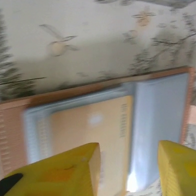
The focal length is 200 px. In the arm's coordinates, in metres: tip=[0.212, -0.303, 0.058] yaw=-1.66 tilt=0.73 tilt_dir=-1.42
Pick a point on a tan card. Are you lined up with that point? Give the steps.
Tan card: pixel (89, 127)
Spot straight below the gripper: (94, 126)
Gap right in the picture ≈ -0.004 m
Gap up in the picture ≈ 0.001 m
Picture right, in the arm's axes = (cos(yaw), sin(yaw)) = (cos(-1.66), sin(-1.66)) = (-0.089, -0.996)
Picture up, in the arm's axes = (-sin(yaw), cos(yaw)) = (0.996, -0.089)
Move = gap right · picture right + gap up · picture up = -0.004 · (-0.089, -0.996) + 0.001 · (0.996, -0.089) = (0.001, 0.004) m
New position = tip + move = (0.212, -0.303) + (0.001, 0.004) = (0.213, -0.299) m
Length of the move = √(0.001² + 0.004²) = 0.004 m
Lined up (within 0.02 m)? 0.004 < 0.02, so yes
